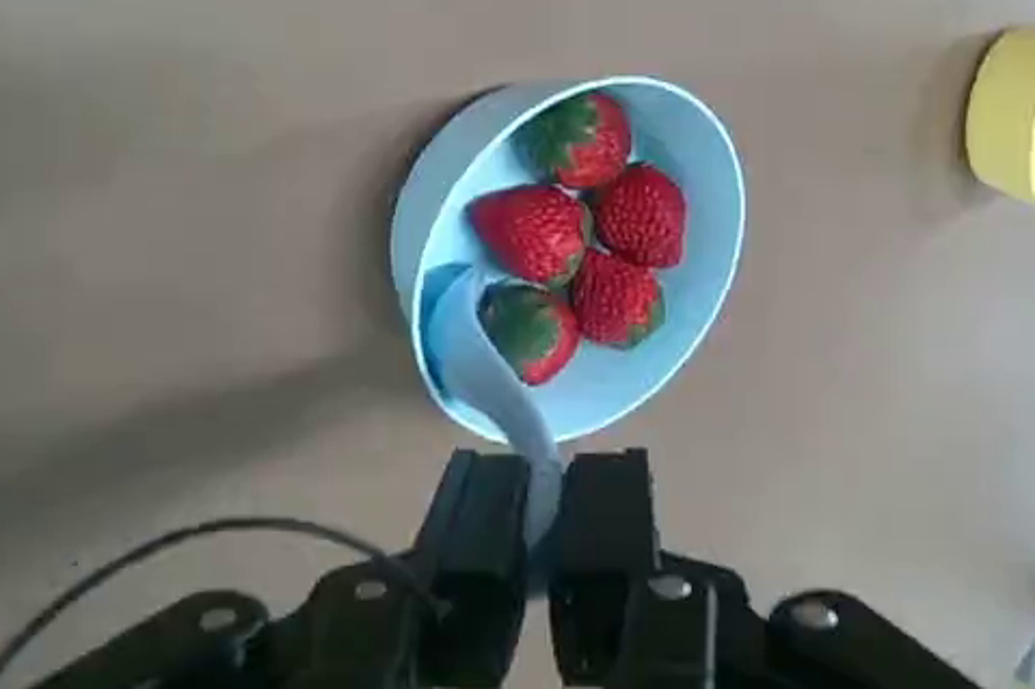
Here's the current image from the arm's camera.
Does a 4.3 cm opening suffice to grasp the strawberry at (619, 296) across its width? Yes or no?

Yes

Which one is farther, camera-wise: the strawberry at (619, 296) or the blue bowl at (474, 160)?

The strawberry

